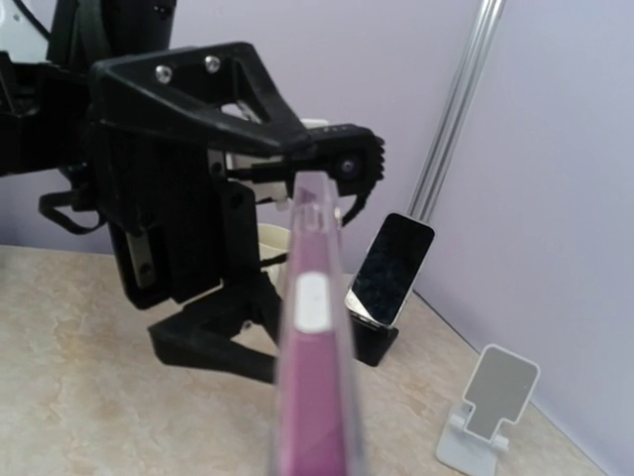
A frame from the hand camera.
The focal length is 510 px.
Question: The purple phone at (x=313, y=396) and the point at (x=573, y=59): which is further from the camera?
Answer: the point at (x=573, y=59)

Question: Does the point at (x=283, y=86) sit beyond the 60 centimeters mark from the camera?
Answer: yes

Question: The point at (x=182, y=344) further away than the point at (x=30, y=344)?
Answer: no

Question: Would you say the point at (x=554, y=186) or the point at (x=189, y=165) is farther from the camera?
Answer: the point at (x=554, y=186)

Question: Find the depth of the point at (x=204, y=243). Use centimetres.
Answer: 24.2 centimeters

Question: I'd like to know the distance between the point at (x=554, y=186) and the purple phone at (x=313, y=396). Use centimetres.
Answer: 73.1 centimeters

Question: Based on this photo, what's the distance between the point at (x=204, y=243) and the point at (x=30, y=344), in centimetres?
Answer: 34.3 centimeters

